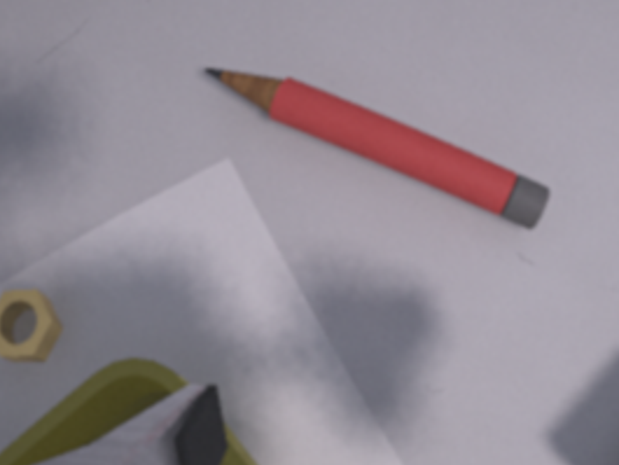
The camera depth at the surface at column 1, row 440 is 19.1 cm.
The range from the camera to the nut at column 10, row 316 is 20.0 cm.
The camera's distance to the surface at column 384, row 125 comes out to 20.7 cm.
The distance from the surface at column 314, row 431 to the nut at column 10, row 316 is 9.8 cm.
